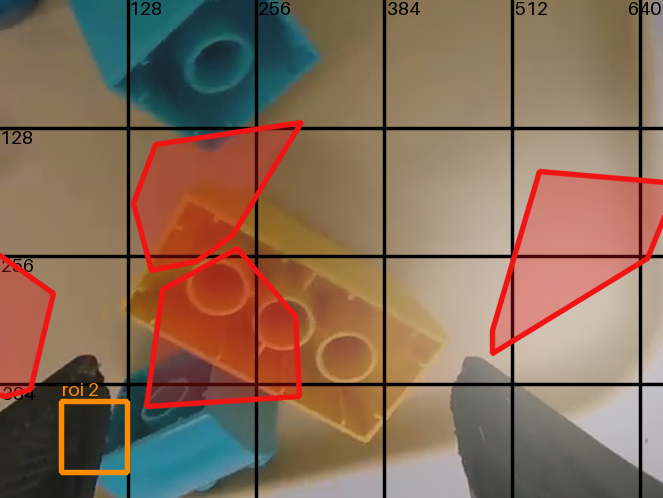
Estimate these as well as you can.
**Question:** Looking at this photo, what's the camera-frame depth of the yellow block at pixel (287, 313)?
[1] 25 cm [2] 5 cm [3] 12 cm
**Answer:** 3

